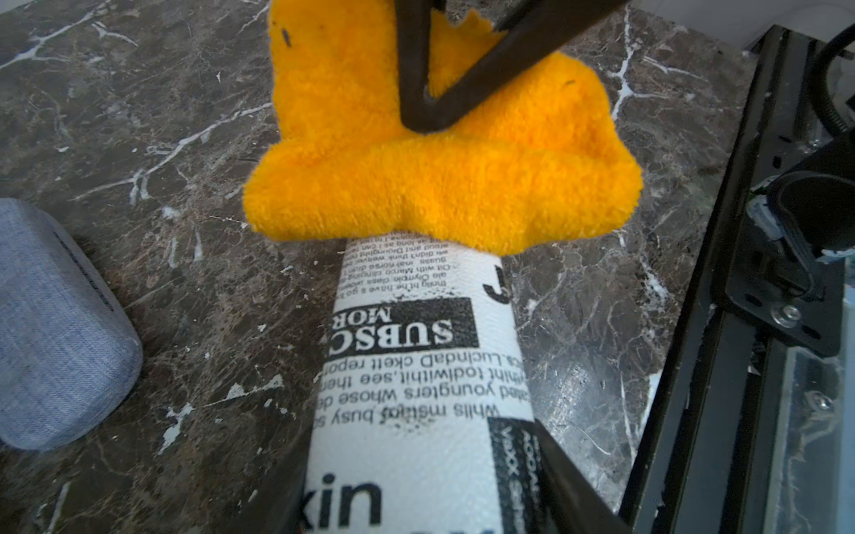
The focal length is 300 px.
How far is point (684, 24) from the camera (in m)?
0.38
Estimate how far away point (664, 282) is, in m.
0.22
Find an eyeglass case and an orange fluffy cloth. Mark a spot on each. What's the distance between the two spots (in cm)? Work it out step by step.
Eyeglass case: pixel (416, 369), depth ≈ 7.8 cm
Orange fluffy cloth: pixel (438, 184), depth ≈ 9.7 cm
Gap in the image plane ≈ 5.0 cm
Depth gap = 9.7 - 7.8 = 1.9 cm
Straight-line distance = √(gap in the image plane² + depth gap²) = √(5.0² + 1.9²) = 5.3 cm
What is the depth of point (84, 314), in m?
0.16
